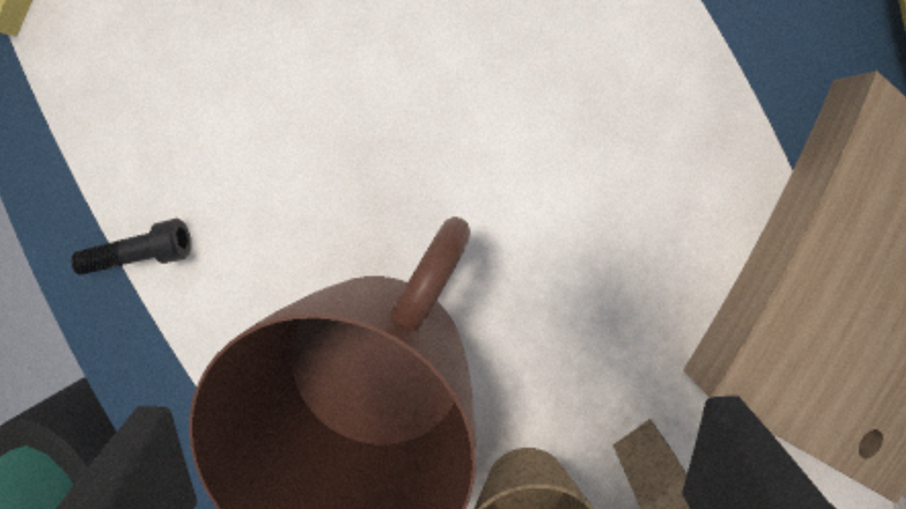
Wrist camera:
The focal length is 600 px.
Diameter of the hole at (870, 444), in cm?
1.4 cm

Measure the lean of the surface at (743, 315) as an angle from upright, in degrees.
0 degrees

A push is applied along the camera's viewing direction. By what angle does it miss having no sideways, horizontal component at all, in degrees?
9 degrees

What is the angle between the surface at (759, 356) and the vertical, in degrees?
90 degrees

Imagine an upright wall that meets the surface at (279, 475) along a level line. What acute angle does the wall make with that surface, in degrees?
3 degrees

